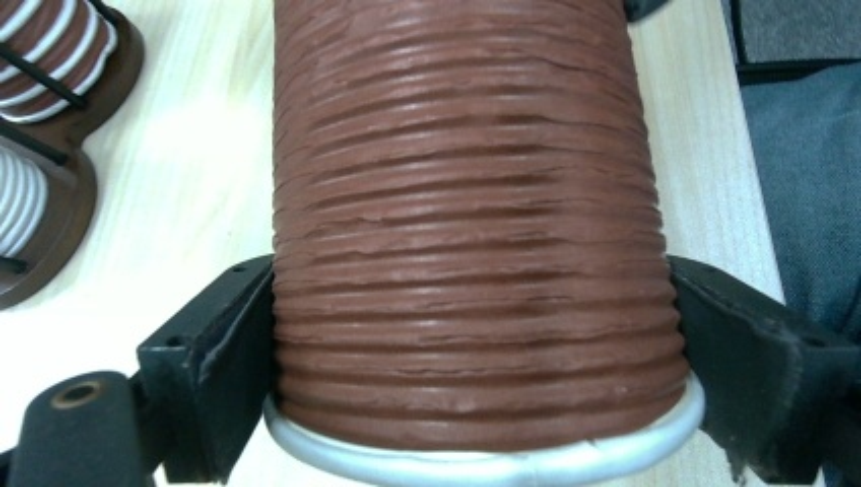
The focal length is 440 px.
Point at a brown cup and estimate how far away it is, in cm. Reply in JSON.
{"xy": [472, 226], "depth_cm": 5.9}
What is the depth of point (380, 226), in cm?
6.2
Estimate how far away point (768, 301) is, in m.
0.070
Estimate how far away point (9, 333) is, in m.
0.229
